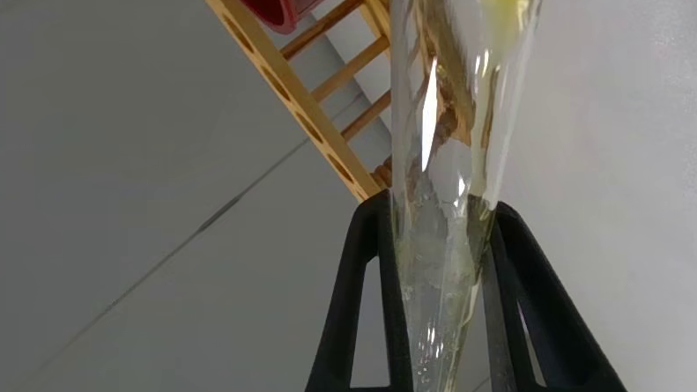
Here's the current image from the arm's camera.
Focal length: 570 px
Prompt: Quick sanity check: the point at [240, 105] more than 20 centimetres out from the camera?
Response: Yes

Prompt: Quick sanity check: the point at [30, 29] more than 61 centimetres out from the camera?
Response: No

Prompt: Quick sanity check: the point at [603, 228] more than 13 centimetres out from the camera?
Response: Yes

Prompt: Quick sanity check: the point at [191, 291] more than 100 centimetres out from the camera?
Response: No

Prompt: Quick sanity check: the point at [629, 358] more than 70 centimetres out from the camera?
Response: No

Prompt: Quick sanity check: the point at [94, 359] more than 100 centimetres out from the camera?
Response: No

